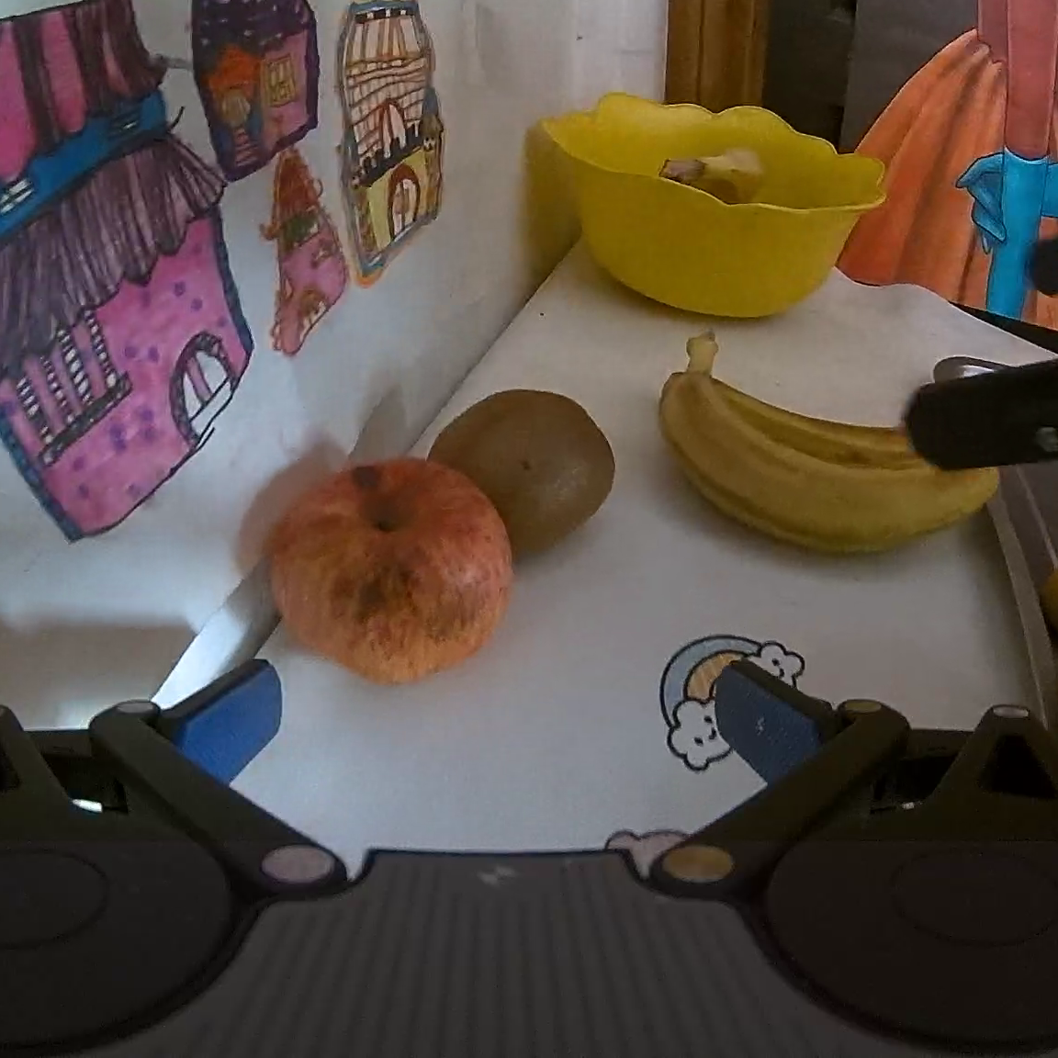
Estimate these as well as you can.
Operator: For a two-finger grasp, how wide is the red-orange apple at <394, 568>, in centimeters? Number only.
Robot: 6.6
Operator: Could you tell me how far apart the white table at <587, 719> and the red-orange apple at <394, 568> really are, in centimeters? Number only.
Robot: 7.4
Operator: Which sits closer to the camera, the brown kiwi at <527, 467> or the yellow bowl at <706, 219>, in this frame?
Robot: brown kiwi
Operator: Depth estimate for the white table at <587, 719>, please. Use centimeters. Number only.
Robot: 19.1
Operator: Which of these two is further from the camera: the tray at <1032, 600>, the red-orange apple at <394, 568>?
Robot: tray
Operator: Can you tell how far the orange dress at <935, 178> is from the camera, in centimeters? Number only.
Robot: 60.2
